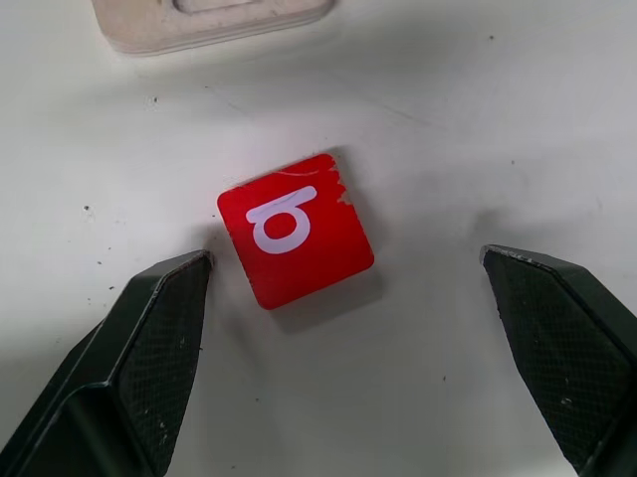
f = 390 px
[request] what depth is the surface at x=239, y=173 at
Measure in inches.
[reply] 4.2 in
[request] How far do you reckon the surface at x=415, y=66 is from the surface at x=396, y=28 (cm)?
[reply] 1.2 cm
